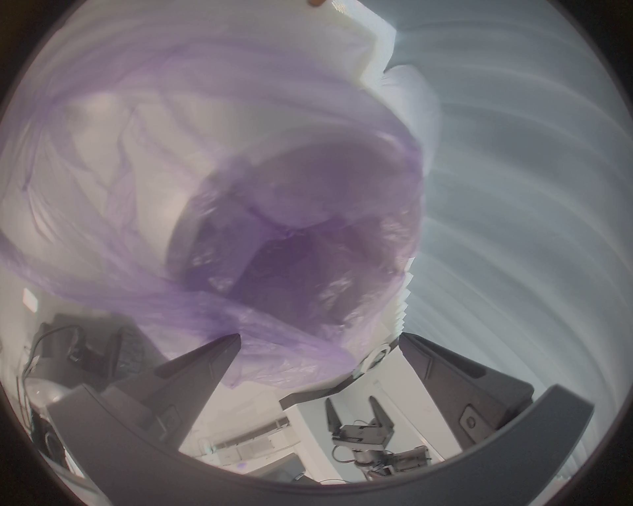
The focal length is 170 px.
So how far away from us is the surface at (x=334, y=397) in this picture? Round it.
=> ~6 feet
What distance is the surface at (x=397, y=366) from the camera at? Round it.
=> ~6 feet
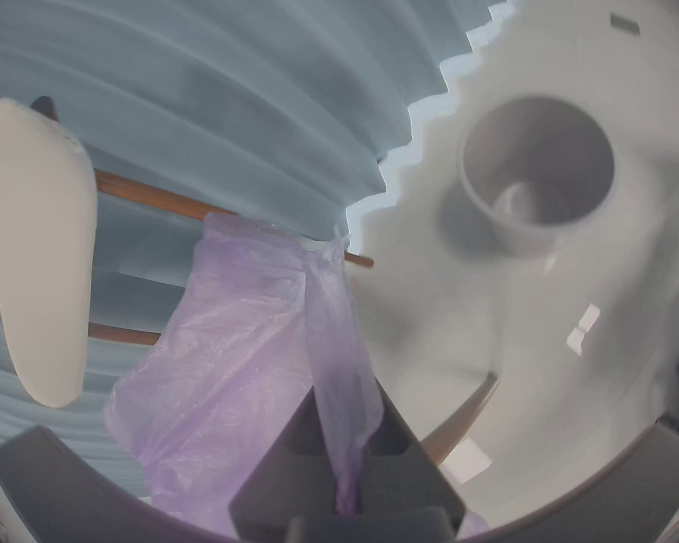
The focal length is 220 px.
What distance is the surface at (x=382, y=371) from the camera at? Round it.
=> ~2 feet
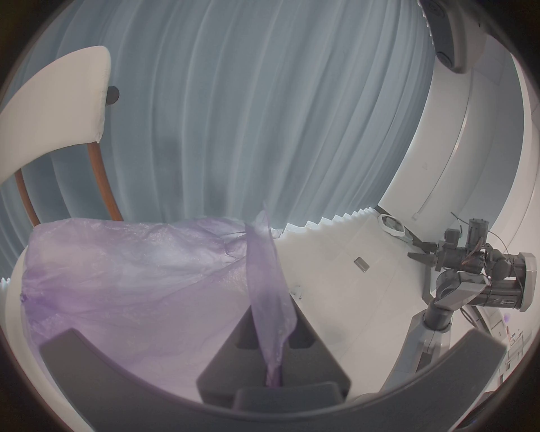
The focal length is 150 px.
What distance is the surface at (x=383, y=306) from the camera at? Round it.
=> ~2 feet
